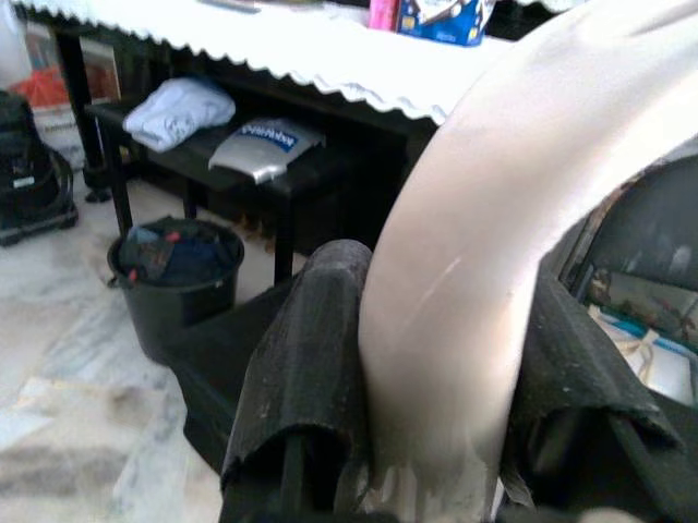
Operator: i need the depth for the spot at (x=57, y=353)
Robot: approx. 1051 millimetres
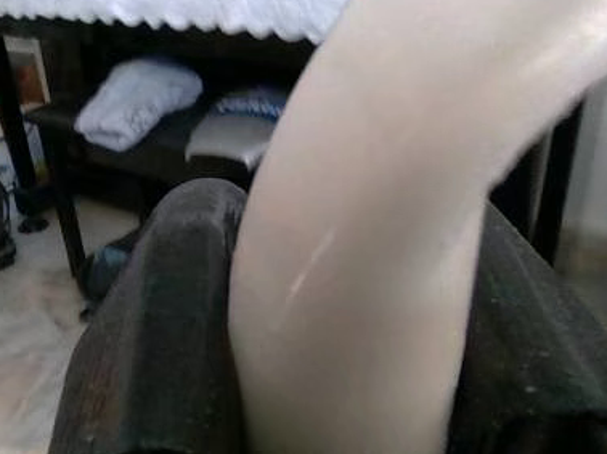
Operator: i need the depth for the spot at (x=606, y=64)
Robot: approx. 70 millimetres
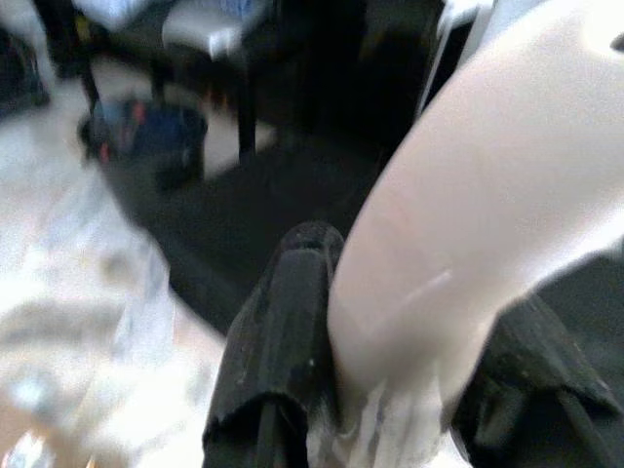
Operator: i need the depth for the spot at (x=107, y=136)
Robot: approx. 880 millimetres
